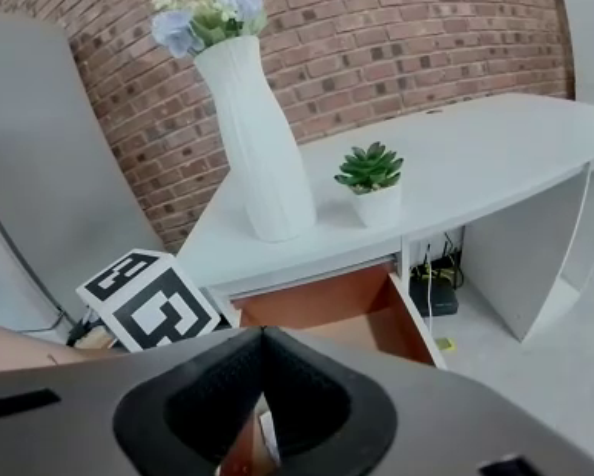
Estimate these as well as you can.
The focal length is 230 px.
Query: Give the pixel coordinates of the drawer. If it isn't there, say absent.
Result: (343,300)
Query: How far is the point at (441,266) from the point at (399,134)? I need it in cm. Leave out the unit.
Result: 72.9
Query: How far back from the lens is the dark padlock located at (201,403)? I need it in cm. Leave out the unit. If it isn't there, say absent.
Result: absent
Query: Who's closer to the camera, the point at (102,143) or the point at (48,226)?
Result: point at (48,226)
